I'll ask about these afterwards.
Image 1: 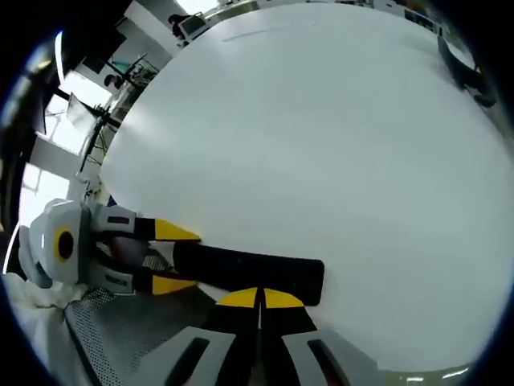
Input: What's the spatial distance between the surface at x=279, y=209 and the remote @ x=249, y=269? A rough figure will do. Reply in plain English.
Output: It comes to 6 centimetres.
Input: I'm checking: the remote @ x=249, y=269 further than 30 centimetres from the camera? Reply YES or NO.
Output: NO
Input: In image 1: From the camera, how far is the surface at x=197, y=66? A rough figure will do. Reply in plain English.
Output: About 33 centimetres from the camera.
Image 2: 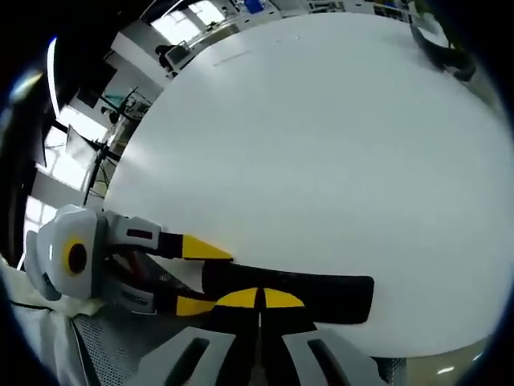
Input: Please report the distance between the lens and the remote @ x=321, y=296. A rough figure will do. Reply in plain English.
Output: About 11 centimetres.
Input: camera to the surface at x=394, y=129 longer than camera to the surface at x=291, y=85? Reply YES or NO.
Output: NO
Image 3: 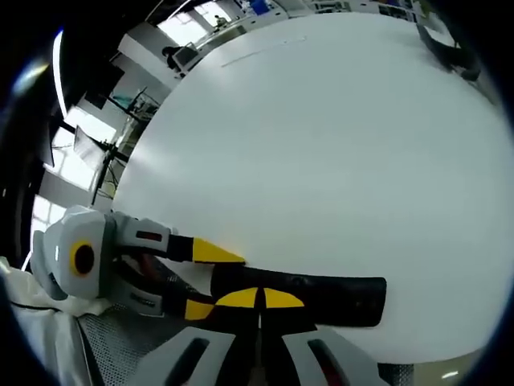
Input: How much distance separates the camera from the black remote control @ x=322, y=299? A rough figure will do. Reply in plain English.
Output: Somewhere near 10 centimetres.
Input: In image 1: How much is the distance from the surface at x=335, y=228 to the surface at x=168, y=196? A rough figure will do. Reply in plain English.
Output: 22 centimetres or so.
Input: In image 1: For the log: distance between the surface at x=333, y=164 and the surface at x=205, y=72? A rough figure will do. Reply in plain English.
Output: Estimated: 37 centimetres.
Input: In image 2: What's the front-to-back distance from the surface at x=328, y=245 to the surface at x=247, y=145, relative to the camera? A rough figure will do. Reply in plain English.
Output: 8 centimetres behind.
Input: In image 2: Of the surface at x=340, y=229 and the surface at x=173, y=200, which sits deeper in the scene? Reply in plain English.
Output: The surface at x=173, y=200 is deeper.
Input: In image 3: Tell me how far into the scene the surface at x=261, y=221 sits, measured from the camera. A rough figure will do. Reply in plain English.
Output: I'd estimate 17 centimetres.
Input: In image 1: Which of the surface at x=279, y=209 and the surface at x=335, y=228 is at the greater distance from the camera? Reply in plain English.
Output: It's the surface at x=279, y=209.
